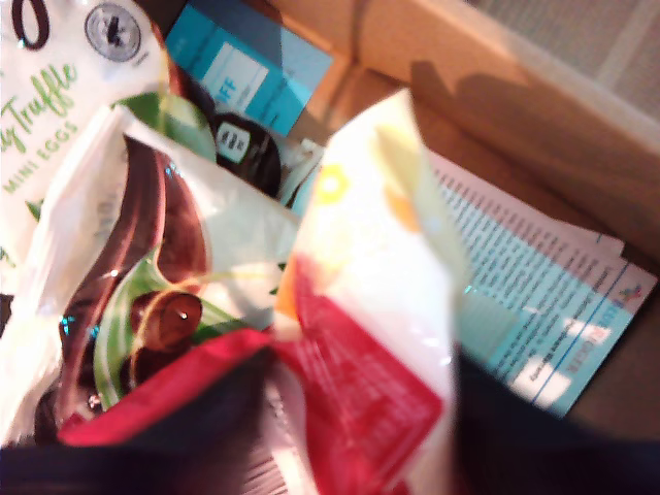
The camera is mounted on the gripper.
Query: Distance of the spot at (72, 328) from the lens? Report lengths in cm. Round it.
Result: About 14 centimeters.
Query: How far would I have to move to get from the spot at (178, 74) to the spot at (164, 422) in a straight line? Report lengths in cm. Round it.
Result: About 10 centimeters.
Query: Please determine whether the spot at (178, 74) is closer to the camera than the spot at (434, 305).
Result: No.
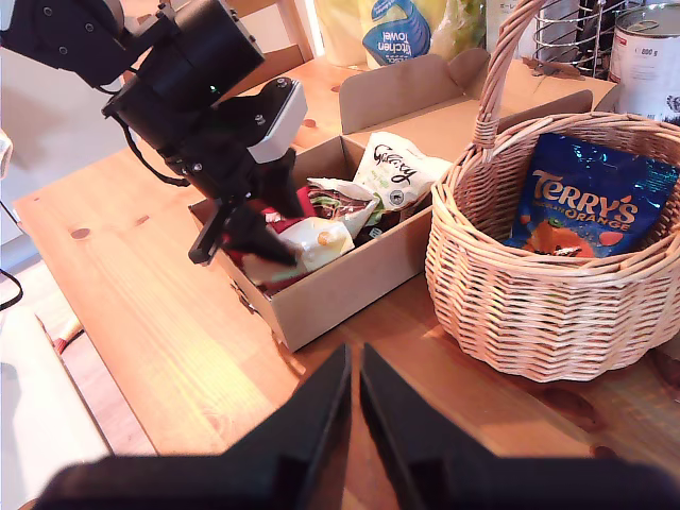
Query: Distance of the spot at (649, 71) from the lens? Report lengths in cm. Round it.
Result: About 53 centimeters.
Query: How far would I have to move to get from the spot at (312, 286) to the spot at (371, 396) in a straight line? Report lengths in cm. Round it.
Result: About 30 centimeters.
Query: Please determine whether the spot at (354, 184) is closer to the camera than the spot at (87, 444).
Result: No.
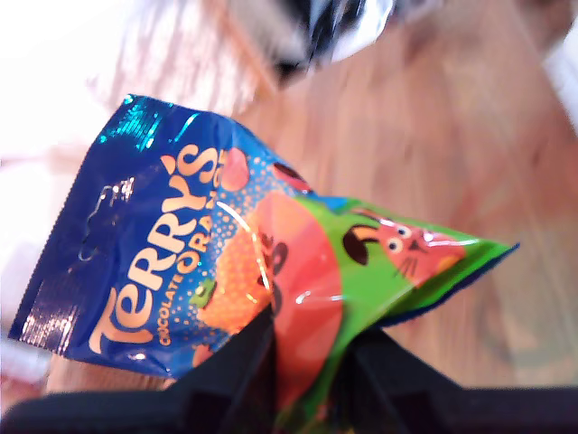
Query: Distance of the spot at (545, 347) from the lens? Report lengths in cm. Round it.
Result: About 26 centimeters.
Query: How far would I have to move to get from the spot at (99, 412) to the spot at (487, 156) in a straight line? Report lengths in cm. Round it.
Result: About 38 centimeters.
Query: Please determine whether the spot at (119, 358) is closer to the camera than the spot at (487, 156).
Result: Yes.
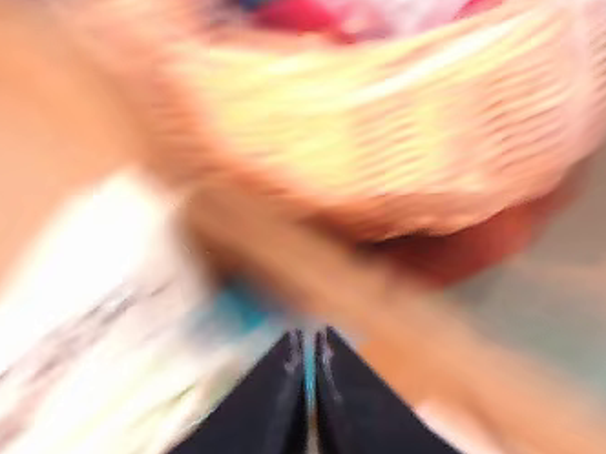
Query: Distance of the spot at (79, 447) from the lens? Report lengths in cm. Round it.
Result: About 27 centimeters.
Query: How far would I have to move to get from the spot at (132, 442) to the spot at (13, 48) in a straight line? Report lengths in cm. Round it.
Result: About 20 centimeters.
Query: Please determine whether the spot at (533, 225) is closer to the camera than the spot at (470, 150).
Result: No.
